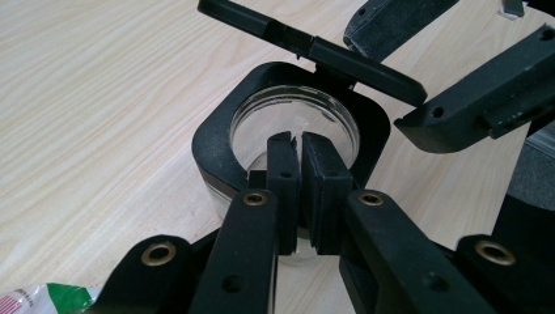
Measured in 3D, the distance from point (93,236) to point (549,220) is 39.8 cm.
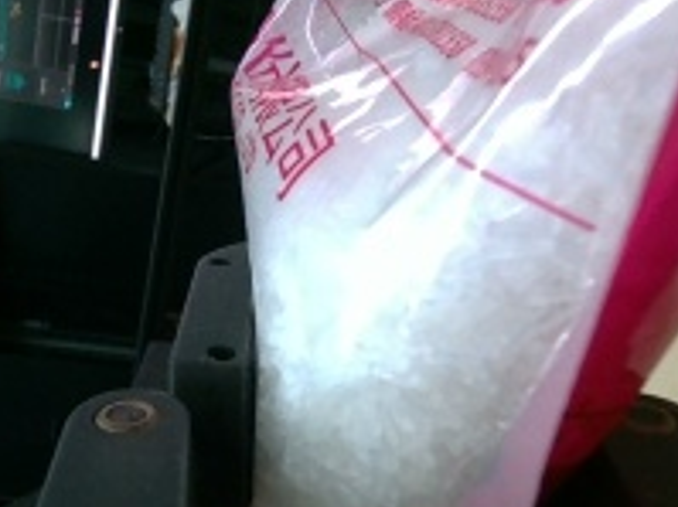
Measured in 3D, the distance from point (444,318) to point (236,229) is 171.3 cm.
